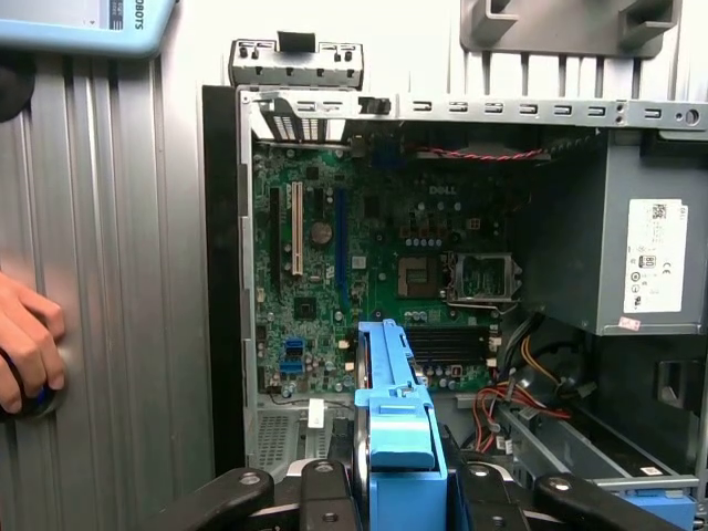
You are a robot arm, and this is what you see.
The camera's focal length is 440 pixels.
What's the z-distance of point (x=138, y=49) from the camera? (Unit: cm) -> Roughly 37.5 centimeters.
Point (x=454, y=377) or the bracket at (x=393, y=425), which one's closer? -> The bracket at (x=393, y=425).
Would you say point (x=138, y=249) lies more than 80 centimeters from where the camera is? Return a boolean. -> False
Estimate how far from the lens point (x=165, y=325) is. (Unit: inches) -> Roughly 17.1 inches.
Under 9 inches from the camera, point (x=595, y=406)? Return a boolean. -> False
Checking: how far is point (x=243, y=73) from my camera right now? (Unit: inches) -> Roughly 11.4 inches.
